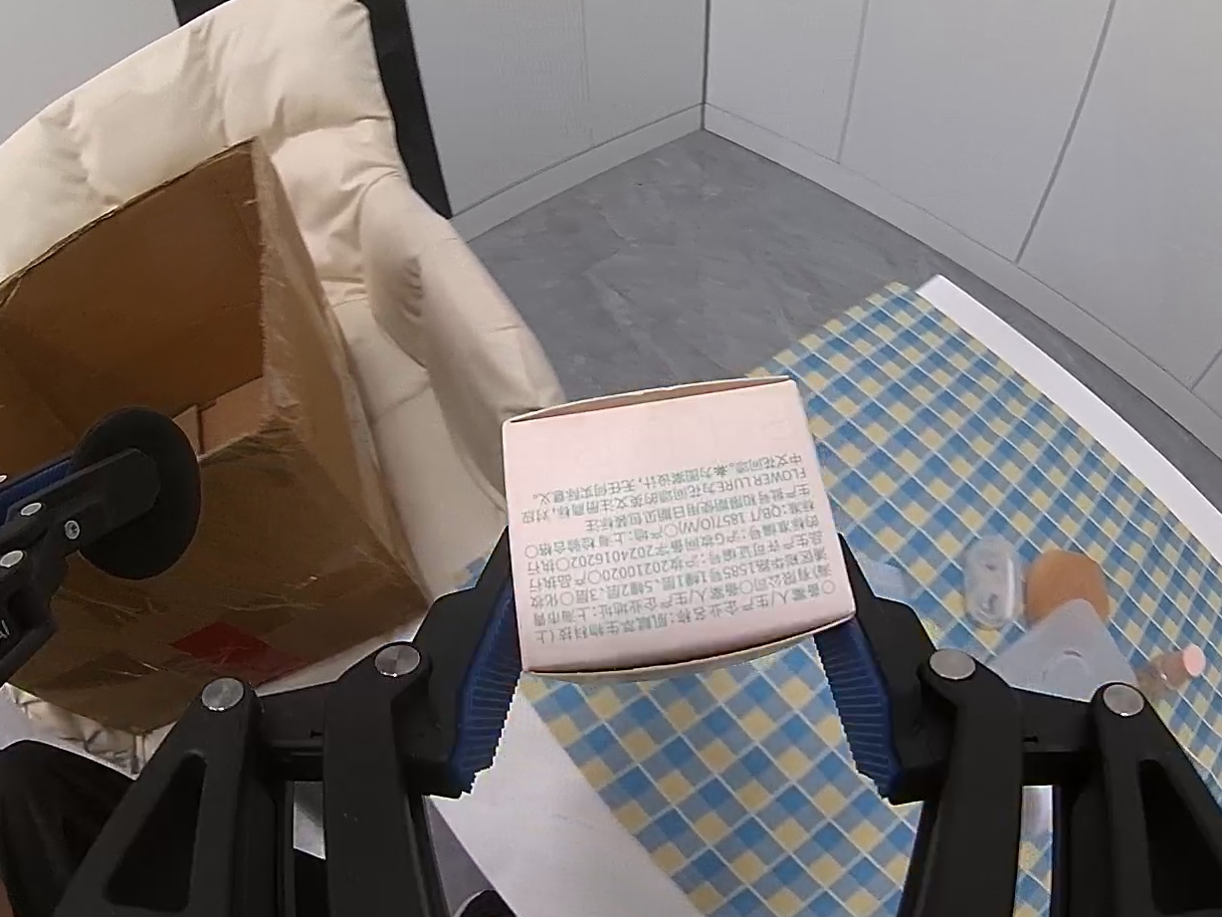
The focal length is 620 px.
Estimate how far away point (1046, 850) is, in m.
0.22
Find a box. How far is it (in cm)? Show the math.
Location: (673, 533)
Edge pixels: (512, 556), (829, 506)
Apparent size = sqrt((829 - 512)**2 + (556 - 506)**2) = 321 px
True size ~ 5.0 cm
Distance = focal length * true size / apparent size = 620 * 5.0 / 321 = 9.7 cm
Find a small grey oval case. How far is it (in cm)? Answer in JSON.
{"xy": [993, 595], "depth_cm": 31.2}
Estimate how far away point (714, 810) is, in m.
0.26
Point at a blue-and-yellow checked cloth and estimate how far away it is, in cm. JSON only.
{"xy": [727, 771], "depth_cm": 26.9}
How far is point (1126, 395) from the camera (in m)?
1.00
